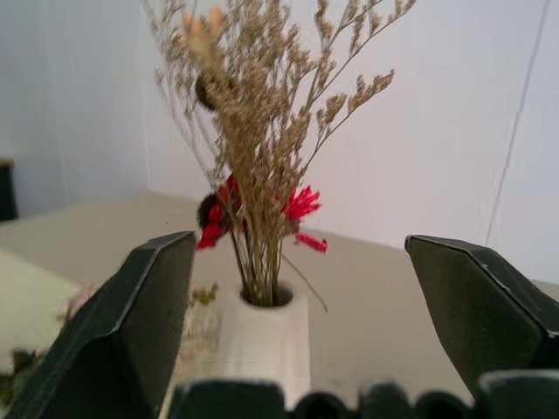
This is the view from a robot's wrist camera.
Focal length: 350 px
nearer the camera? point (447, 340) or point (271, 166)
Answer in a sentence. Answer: From the camera's viewpoint, the closer of point (447, 340) and point (271, 166) is point (447, 340).
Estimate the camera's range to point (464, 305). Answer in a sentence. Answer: Looking through the camera, point (464, 305) is about 7.6 cm away.
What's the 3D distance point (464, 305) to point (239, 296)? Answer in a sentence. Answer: Between point (464, 305) and point (239, 296), the distance is 14.1 cm.
